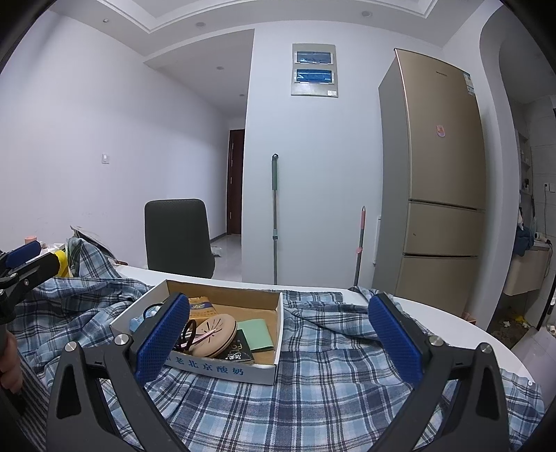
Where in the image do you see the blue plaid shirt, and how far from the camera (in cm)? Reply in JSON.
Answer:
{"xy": [313, 393], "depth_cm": 19.9}

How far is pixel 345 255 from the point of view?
1410 mm

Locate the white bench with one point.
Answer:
(451,320)

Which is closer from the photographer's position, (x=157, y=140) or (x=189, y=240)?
(x=189, y=240)

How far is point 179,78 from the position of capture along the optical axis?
2.03m

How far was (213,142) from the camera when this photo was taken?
3444 mm

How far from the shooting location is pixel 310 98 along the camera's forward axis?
1.26 metres

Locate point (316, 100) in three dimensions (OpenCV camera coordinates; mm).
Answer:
(271, -910, 1259)

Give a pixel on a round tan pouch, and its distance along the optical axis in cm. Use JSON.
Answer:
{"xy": [213, 334], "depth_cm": 24.9}

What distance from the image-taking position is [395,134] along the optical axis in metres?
0.95

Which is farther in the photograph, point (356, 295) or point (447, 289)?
point (447, 289)

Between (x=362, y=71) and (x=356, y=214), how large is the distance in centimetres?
107.9

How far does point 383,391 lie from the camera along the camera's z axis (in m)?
0.17

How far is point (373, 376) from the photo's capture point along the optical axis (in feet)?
0.70

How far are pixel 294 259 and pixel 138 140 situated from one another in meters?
1.97

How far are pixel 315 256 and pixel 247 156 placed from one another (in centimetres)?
83.0

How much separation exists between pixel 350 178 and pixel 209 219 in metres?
2.89

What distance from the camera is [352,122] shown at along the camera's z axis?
1.24 m

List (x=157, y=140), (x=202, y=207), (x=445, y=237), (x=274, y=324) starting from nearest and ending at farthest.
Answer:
(x=274, y=324)
(x=445, y=237)
(x=202, y=207)
(x=157, y=140)

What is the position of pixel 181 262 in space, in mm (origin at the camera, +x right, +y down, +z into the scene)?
(-543, 173, 1126)
